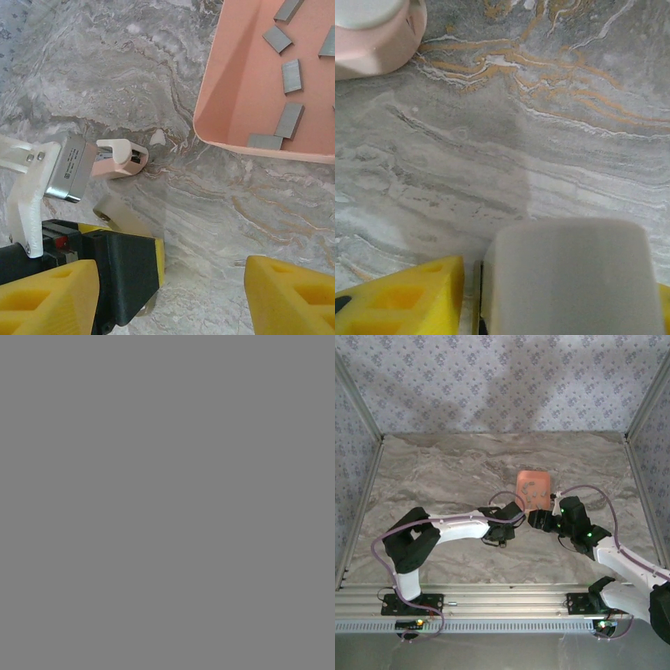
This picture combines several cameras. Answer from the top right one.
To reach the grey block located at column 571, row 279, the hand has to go right.
